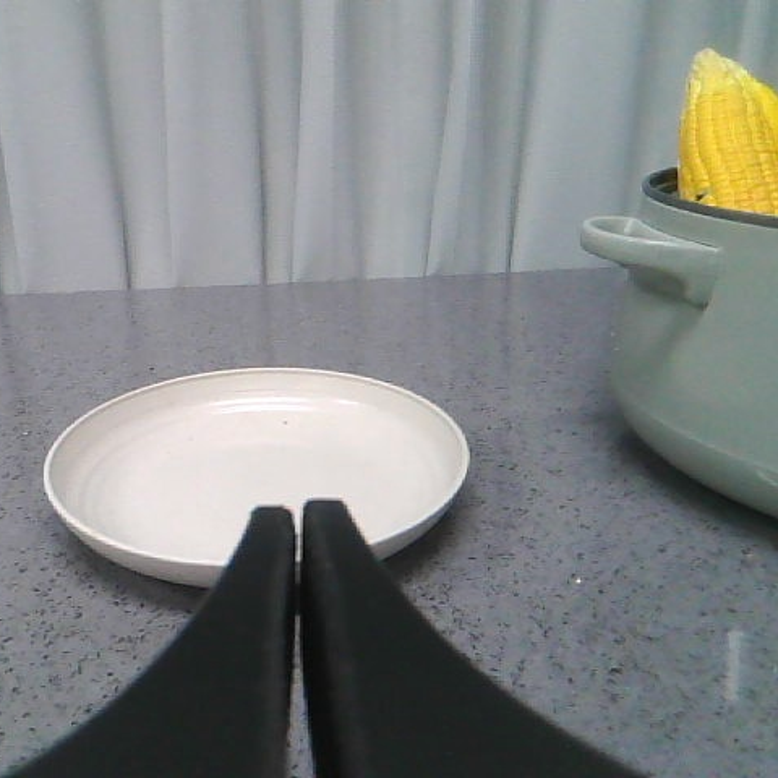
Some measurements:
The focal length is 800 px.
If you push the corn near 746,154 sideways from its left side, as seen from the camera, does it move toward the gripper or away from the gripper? away from the gripper
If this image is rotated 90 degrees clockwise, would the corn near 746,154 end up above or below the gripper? below
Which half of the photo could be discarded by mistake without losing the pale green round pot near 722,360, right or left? left
